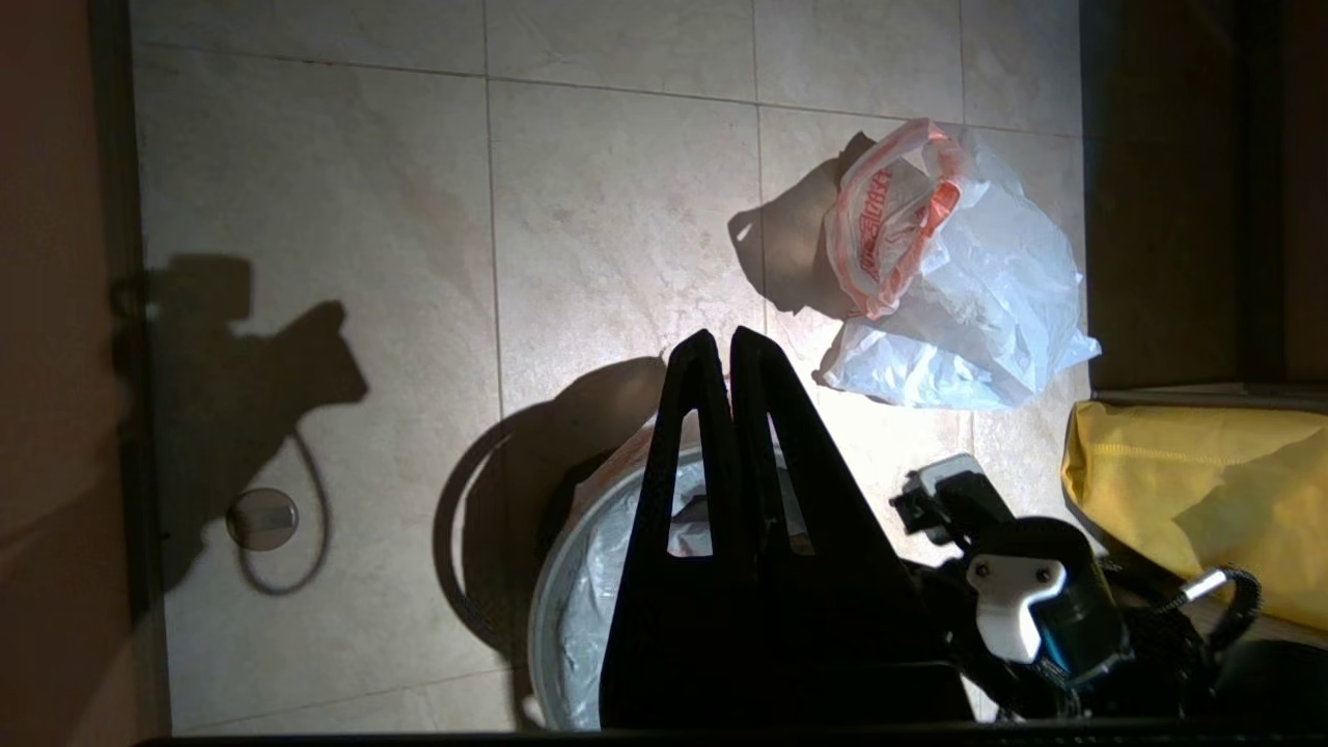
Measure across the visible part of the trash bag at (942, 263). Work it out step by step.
Real span ≈ 26.1 cm
Endpoints: (831, 263), (1074, 265)
Span in pixels = √((1074 - 831)² + (265 - 263)²) = 243 px
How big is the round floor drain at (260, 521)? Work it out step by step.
Real span ≈ 6.3 cm
Endpoints: (238, 544), (287, 495)
Span in pixels = √((287 - 238)² + (544 - 495)²) = 69 px
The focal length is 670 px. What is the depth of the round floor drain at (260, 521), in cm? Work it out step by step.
Distance from the camera = focal length × real span / span in pixels = 670 × 6.3 / 69 = 61.2 cm
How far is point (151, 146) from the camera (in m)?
0.617
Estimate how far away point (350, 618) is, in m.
0.665
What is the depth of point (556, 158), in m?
0.730
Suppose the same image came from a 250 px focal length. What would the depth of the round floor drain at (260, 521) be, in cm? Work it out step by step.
Distance from the camera = focal length × real span / span in pixels = 250 × 6.3 / 69 = 22.8 cm
